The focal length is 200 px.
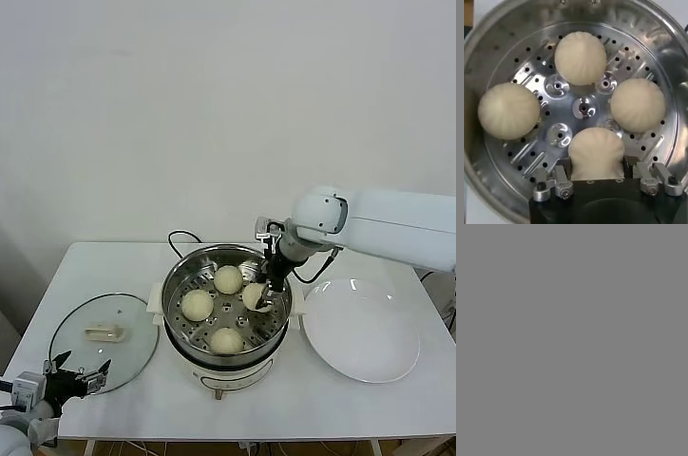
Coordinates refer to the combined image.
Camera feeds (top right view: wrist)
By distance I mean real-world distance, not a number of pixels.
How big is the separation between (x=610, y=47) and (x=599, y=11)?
5.3 centimetres

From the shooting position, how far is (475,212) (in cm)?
38.5

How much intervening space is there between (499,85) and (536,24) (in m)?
0.111

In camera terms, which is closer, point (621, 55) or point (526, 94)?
point (526, 94)

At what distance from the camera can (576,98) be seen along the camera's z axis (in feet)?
0.958

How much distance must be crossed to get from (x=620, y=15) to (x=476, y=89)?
0.221 meters

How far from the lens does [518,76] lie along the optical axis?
30.0cm

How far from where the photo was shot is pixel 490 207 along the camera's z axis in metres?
0.191

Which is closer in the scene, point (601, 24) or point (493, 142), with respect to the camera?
point (493, 142)

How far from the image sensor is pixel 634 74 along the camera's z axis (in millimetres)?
299

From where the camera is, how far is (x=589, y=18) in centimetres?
30.5

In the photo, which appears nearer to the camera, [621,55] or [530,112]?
[530,112]

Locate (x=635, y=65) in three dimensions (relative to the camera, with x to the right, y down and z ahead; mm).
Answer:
(92, -72, 303)

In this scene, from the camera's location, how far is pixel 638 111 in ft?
0.827

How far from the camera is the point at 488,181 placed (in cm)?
22.3

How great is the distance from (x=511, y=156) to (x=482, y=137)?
0.044 meters

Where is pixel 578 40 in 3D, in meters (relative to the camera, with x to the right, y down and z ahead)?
(0.004, -0.091, 0.258)
